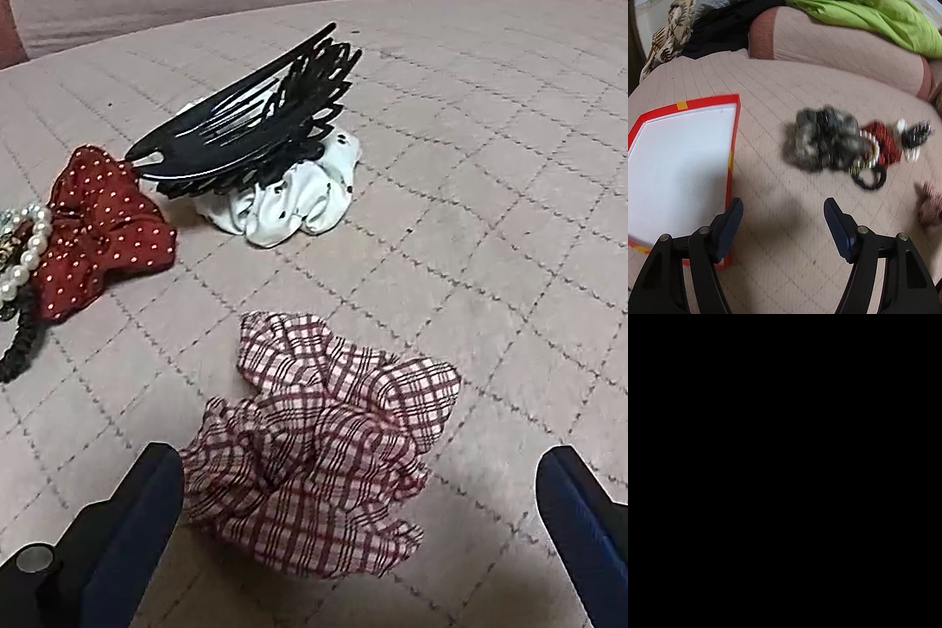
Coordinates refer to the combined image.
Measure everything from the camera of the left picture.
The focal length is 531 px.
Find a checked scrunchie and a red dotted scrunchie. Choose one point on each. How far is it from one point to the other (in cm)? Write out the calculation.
Checked scrunchie: pixel (322, 445), depth ≈ 14.0 cm
Red dotted scrunchie: pixel (106, 238), depth ≈ 21.9 cm
Gap in the image plane ≈ 12.5 cm
Depth gap = 21.9 − 14.0 = 7.9 cm
Total distance = √(gap in the image plane² + depth gap²) = √(12.5² + 7.9²) = 14.8 cm
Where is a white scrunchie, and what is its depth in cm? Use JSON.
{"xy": [296, 204], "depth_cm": 23.0}
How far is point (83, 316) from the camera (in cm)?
21.7
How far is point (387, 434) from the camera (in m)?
0.141
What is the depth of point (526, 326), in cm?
19.6
